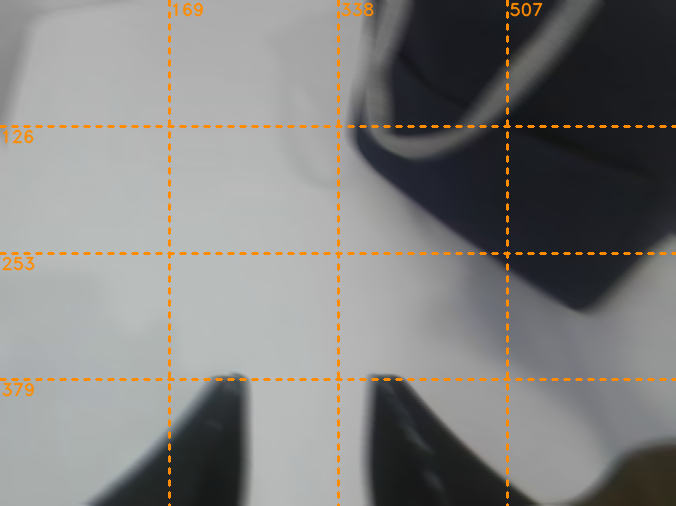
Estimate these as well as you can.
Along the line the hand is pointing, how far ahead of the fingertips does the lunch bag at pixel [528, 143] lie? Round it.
Close to 9in.

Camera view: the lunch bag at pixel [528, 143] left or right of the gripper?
That's right.

